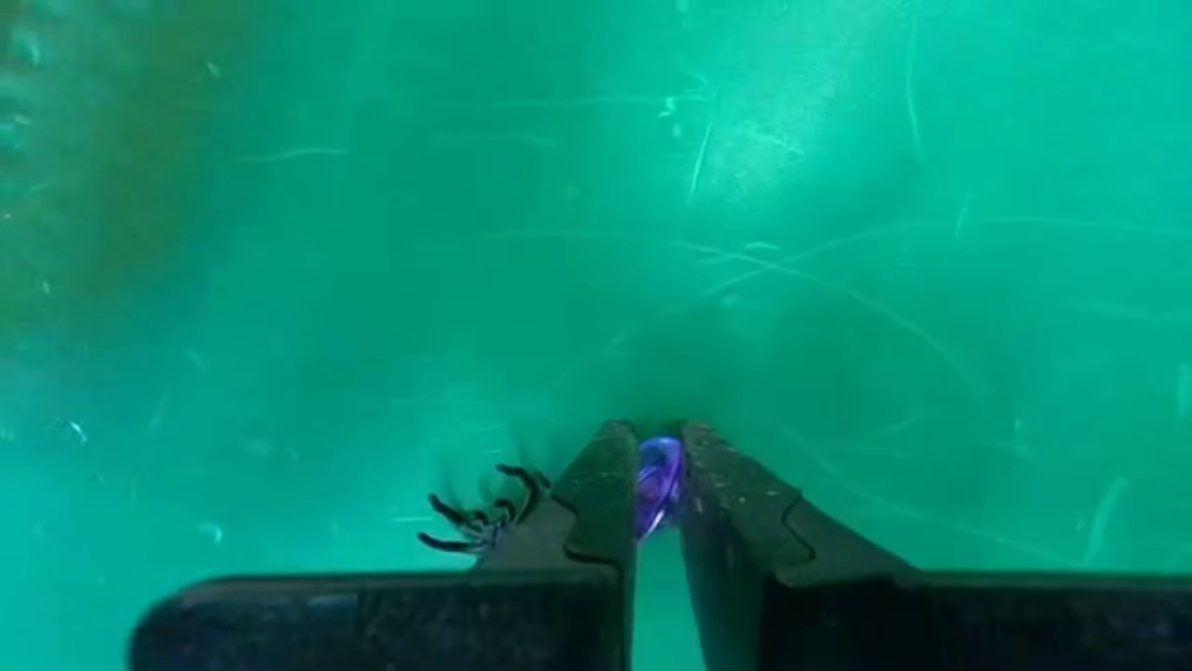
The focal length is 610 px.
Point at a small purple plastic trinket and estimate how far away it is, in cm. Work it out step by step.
Location: (656, 479)
Edges: (660, 437), (660, 526)
Span in the image = 526 - 437 = 89 px
True span ~ 1.5 cm
Distance = focal length * true span / span in the image = 610 * 1.5 / 89 = 10.3 cm
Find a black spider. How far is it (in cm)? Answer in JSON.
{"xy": [481, 522], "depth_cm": 10.1}
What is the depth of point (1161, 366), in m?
0.101
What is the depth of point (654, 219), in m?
0.088
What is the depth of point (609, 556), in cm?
6.1
